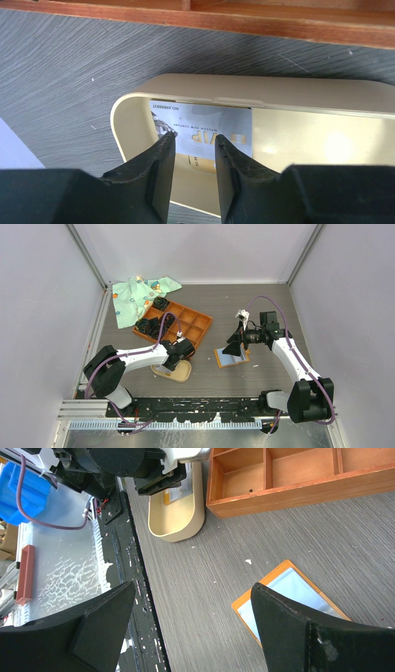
How much do the fingers need to go left or right to get in line with the orange wallet near (284,588)?

right by 4.7 inches

With 3.2 inches more along my pointing direction, would I still be short of the orange wallet near (284,588)?

nope

